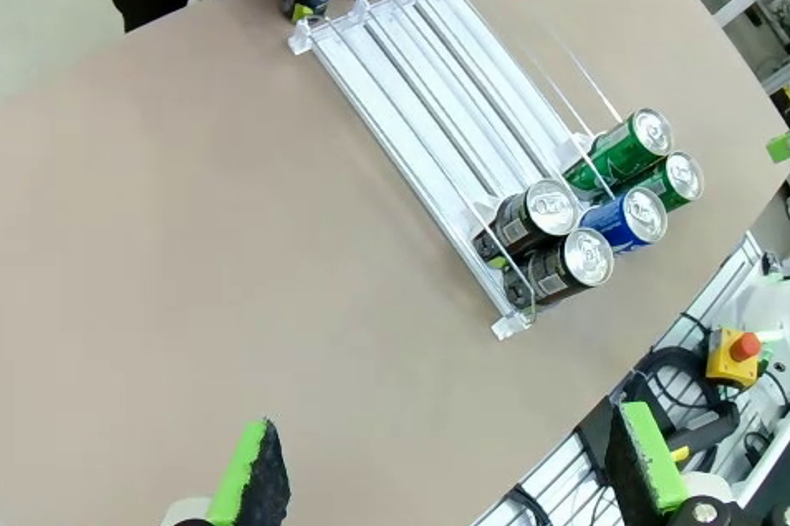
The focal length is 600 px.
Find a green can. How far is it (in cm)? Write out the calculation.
Position in the image: (623, 153)
Edge pixels: (605, 132), (635, 176)
Size in pixels = sqrt((635 - 605)^2 + (176 - 132)^2) = 53 px
True size ≈ 5.4 cm
Depth = focal length * true size / size in pixels = 600 * 5.4 / 53 = 61.1 cm
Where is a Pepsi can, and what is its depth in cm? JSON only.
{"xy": [630, 220], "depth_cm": 50.1}
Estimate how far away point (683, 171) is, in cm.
54.0
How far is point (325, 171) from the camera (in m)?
0.575
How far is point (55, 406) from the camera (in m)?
0.444
